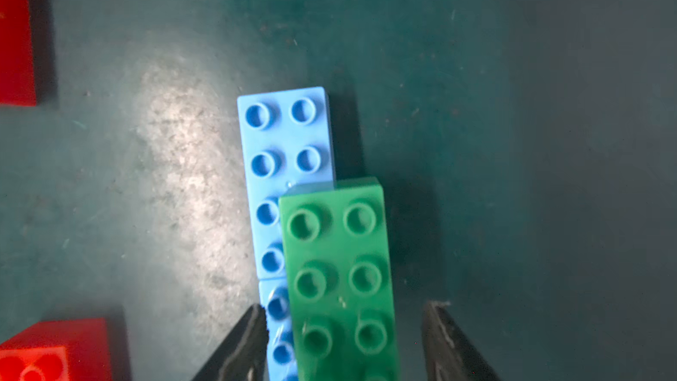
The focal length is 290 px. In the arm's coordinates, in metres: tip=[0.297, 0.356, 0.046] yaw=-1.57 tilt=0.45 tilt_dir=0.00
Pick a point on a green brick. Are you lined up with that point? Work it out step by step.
Green brick: pixel (339, 288)
Spot straight below the gripper: (334, 324)
Gap right in the image ≈ 0.001 m
Gap up in the image ≈ 0.014 m
Image right, in the arm's axes = (cos(yaw), sin(yaw)) = (cos(-1.57), sin(-1.57)) = (0.001, -1.000)
Image up, in the arm's axes = (-sin(yaw), cos(yaw)) = (1.000, 0.001)
Move = gap right × image right + gap up × image up = 0.001 × (0.001, -1.000) + 0.014 × (1.000, 0.001) = (0.014, -0.001) m
Goal = tip + move = (0.297, 0.356) + (0.014, -0.001) = (0.311, 0.355) m
Length of the move = √(0.014² + (-0.001)²) = 0.014 m
Lined up (within 0.02 m)? 0.014 < 0.02, so yes
